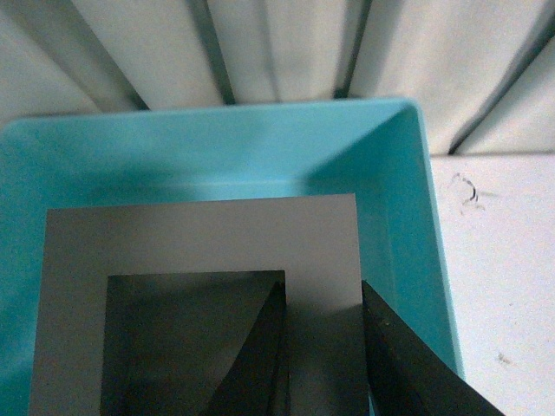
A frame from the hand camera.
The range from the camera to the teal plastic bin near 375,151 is 11.2 in.
